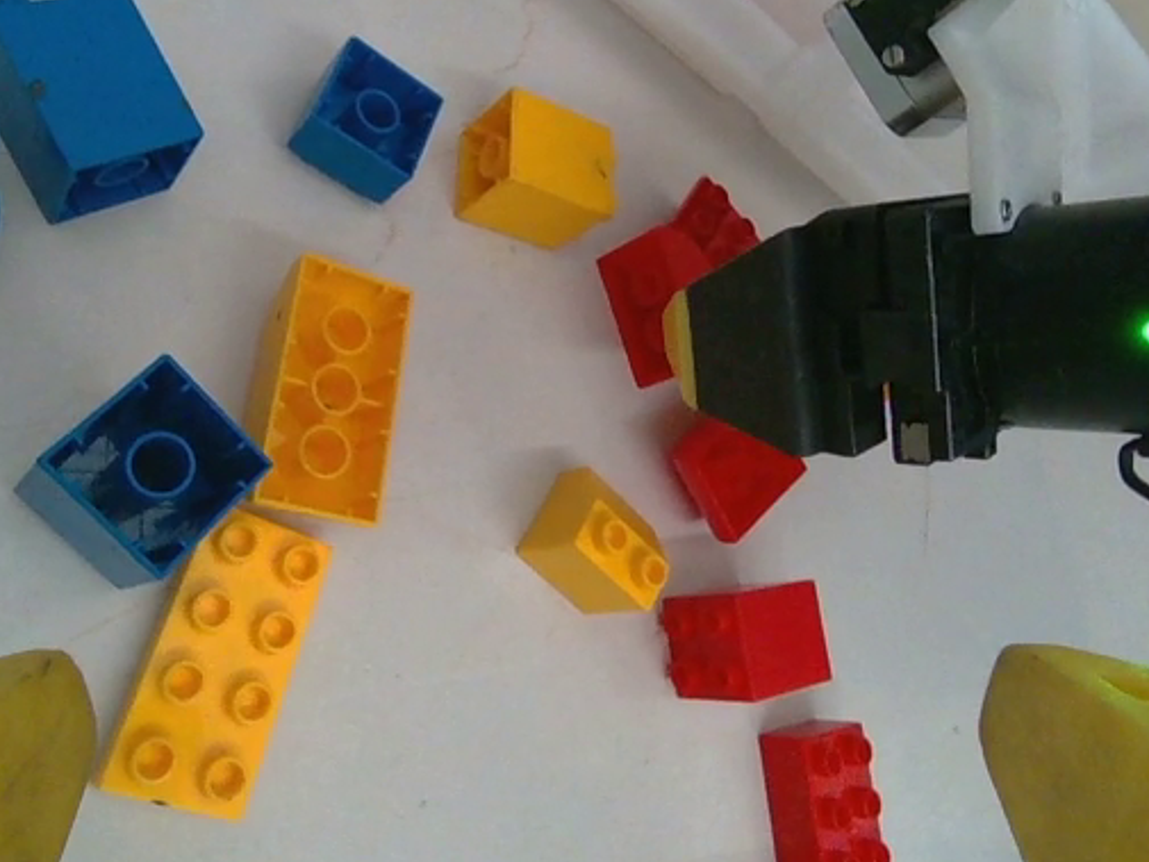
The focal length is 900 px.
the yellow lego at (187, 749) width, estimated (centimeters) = 3.1
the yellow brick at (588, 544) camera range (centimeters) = 24.2
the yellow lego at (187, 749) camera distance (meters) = 0.191
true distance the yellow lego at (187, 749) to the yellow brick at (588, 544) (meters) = 0.109
